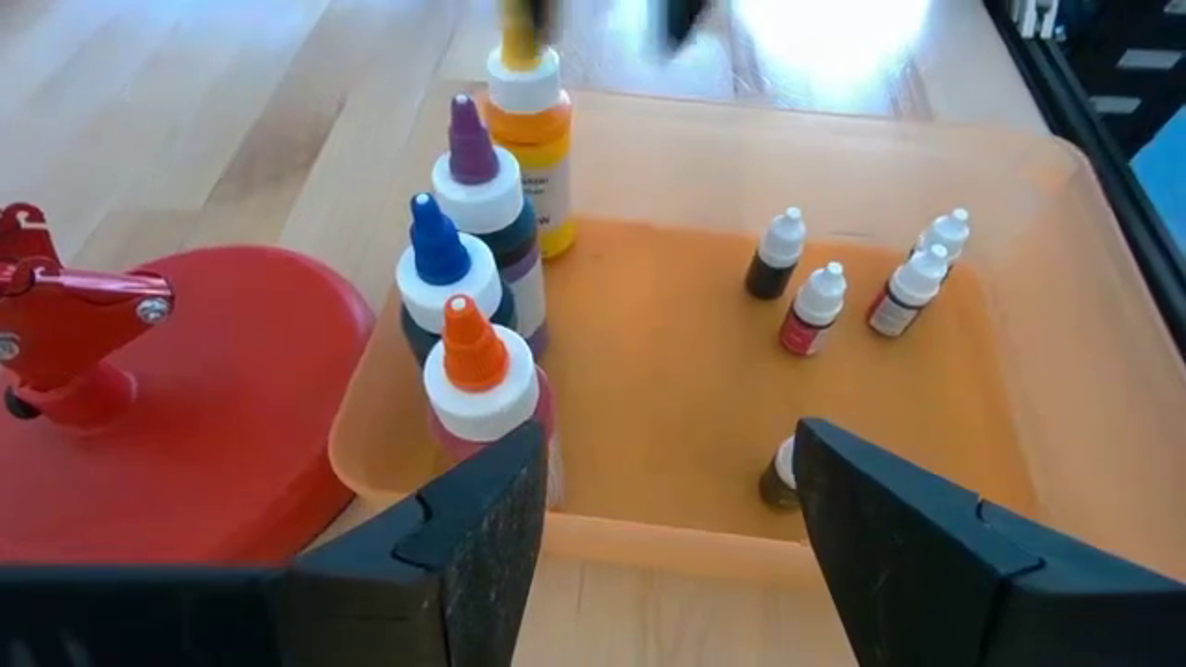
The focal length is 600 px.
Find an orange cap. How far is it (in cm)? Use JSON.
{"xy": [475, 351], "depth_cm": 13.5}
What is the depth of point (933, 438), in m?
0.243
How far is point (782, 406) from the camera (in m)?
0.250
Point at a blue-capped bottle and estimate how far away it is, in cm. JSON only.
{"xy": [447, 267], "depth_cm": 15.7}
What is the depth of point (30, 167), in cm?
32.4
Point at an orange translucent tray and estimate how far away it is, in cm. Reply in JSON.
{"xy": [1023, 395], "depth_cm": 25.5}
